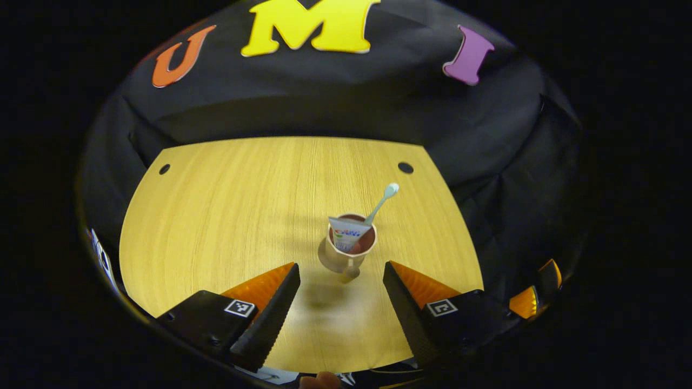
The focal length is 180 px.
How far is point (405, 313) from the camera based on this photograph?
8.3cm

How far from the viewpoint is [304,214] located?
34.2cm

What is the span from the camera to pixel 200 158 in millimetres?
366

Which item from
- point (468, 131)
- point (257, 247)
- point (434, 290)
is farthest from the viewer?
point (468, 131)

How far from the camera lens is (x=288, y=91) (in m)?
0.33

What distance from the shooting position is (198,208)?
1.000 feet

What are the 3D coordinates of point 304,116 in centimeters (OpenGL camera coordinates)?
(-10.7, 24.6, -40.2)

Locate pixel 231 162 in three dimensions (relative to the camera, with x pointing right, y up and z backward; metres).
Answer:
(-0.299, 0.106, -0.378)

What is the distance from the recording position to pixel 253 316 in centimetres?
5.9

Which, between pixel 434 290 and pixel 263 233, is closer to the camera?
pixel 434 290

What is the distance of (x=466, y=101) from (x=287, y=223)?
2.017 feet

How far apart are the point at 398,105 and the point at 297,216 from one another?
403mm

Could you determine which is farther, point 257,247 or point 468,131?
point 468,131

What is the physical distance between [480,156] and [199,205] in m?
0.86

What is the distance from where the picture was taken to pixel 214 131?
379 millimetres

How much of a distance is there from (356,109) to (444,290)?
45.5 cm

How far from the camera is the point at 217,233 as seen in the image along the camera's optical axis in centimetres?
28.7

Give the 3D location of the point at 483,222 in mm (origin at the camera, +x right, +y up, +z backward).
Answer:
(536, -108, -506)

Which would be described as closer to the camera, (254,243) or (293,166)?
(254,243)

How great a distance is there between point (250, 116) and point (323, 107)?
0.682 feet

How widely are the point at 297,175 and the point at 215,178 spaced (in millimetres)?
222

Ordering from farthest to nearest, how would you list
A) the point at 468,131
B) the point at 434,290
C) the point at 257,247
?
the point at 468,131 > the point at 257,247 > the point at 434,290

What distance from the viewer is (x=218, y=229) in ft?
0.96
